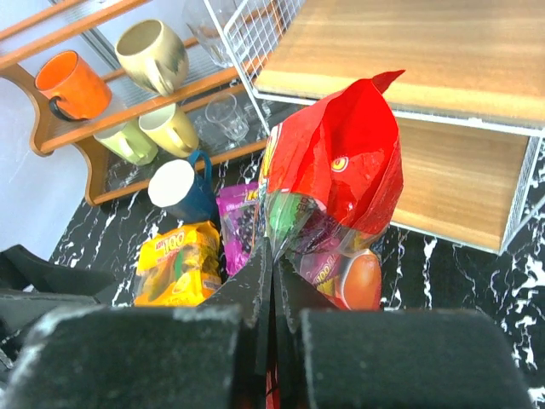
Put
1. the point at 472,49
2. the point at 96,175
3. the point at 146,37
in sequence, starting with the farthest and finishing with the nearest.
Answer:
the point at 96,175
the point at 146,37
the point at 472,49

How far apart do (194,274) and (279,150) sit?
0.385 metres

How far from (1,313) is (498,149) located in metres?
0.627

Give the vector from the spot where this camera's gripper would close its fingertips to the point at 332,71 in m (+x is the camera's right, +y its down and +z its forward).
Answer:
(0.058, -0.155, 0.180)

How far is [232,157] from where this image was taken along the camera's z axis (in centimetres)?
63.8

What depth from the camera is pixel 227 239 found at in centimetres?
49.7

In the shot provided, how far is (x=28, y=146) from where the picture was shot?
0.685 meters

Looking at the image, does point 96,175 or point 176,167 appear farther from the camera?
point 96,175

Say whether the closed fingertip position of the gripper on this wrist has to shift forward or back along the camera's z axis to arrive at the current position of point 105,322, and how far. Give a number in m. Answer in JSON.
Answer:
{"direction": "back", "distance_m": 0.115}

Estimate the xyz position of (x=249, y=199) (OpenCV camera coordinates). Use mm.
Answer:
(-40, -13, 511)

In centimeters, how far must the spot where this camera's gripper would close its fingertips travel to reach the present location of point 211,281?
37.2

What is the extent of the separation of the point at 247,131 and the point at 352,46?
13.70 inches

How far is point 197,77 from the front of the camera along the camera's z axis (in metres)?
0.559

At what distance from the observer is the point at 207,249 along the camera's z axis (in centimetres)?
52.8

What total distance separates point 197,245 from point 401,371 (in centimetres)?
50.0

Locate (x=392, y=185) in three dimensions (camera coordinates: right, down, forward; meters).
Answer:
(0.052, -0.010, 0.149)

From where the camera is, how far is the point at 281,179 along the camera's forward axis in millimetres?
128

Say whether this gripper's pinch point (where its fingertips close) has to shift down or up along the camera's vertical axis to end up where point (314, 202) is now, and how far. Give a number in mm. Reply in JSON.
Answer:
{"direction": "up", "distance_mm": 21}

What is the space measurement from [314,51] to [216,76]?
229 mm

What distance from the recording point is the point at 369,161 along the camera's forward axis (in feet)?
0.449

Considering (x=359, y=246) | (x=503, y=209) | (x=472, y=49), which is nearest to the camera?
(x=359, y=246)

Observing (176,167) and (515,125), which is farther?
(176,167)

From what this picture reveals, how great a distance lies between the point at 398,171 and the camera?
14.7cm

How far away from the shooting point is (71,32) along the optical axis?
0.469m

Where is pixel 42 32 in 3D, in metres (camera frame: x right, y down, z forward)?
(-0.369, -0.277, 0.521)

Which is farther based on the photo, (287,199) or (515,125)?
(515,125)

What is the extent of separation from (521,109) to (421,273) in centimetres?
26.6
